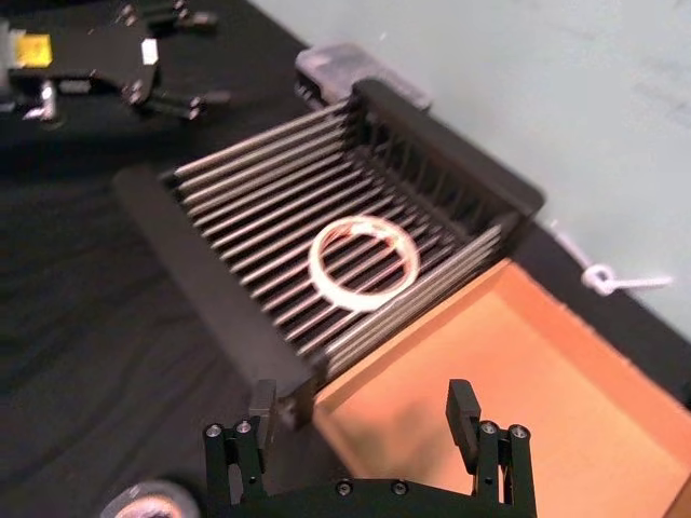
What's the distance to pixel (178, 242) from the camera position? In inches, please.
about 11.0 in

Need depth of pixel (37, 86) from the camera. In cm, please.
about 30.5 cm

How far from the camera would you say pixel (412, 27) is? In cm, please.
about 46.6 cm

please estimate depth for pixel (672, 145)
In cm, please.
about 31.5 cm

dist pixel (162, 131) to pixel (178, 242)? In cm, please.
about 26.6 cm

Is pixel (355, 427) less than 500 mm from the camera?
yes

